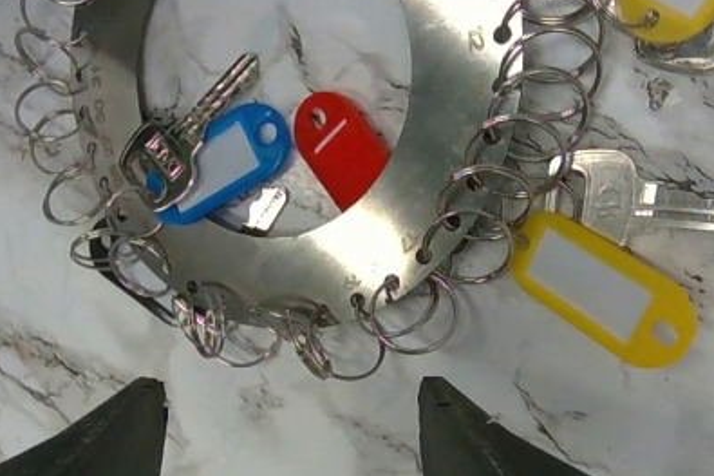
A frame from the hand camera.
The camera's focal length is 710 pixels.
Query: Suppose the image is mirrored top-to-bottom; is the silver key at (x=161, y=151) then positioned lower in it than the yellow tag at (x=595, y=285)?
Result: Yes.
Query: Looking from the camera, should the label 'the red tag at (x=342, y=149) is on the left of the silver key at (x=161, y=151)' be rejected?
Result: Yes.
Query: To stop the red tag at (x=342, y=149) from being pushed sideways into the silver key at (x=161, y=151), which side of the red tag at (x=342, y=149) should a stopper go on, left or right, as the camera sees it?
Result: Left.
Query: For the longest reach from an image edge to the yellow tag at (x=595, y=285), should the arm enter from the right or left edge?
Result: Left.
